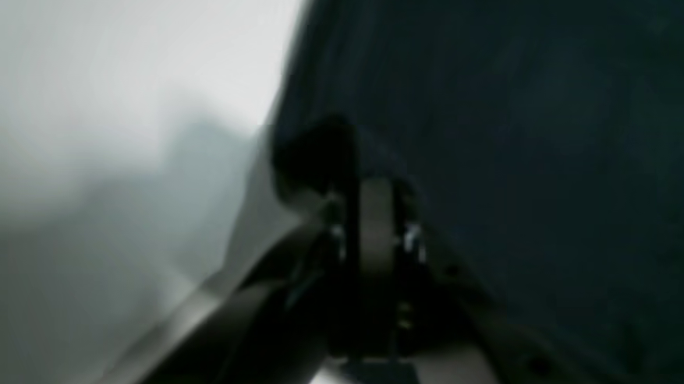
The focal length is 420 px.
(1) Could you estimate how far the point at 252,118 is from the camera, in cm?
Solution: About 19.1 cm
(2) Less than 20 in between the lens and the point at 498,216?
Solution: Yes
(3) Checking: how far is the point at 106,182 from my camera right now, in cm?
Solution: About 17.2 cm
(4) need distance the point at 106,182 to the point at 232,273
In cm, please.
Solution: About 6.1 cm
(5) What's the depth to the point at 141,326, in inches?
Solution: About 6.2 in
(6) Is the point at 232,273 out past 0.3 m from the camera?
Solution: No
